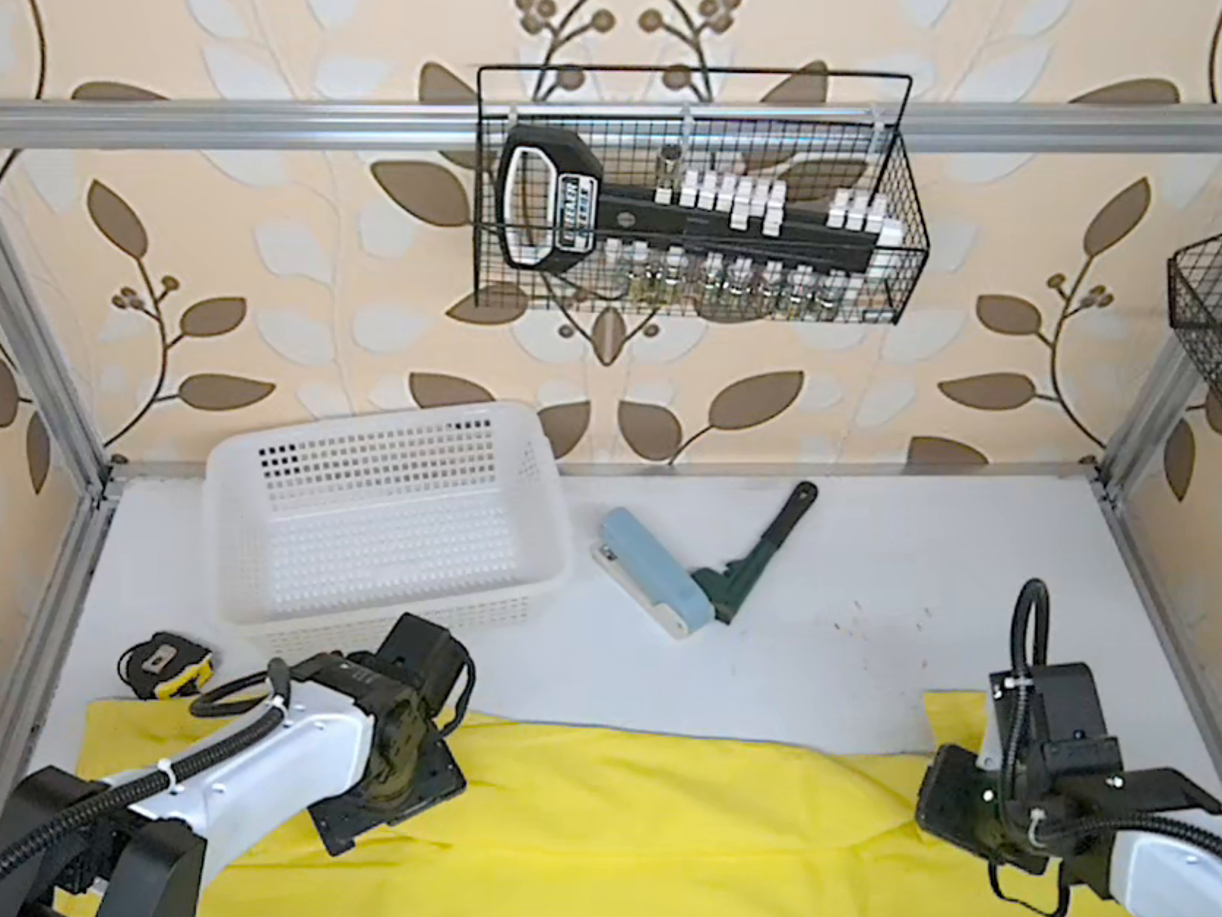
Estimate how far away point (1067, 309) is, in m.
1.10
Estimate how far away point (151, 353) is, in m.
1.14
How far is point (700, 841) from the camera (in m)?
0.93
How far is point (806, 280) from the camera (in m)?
0.87
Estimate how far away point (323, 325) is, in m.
1.11
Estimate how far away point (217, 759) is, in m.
0.55
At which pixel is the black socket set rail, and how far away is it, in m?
(556, 205), 0.866 m
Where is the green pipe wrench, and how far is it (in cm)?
(730, 585), 110.9 cm
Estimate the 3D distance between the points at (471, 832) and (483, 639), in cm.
20.3
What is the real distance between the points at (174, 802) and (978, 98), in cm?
86.3
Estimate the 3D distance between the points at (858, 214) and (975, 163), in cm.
23.6
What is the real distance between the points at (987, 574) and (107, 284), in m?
0.96
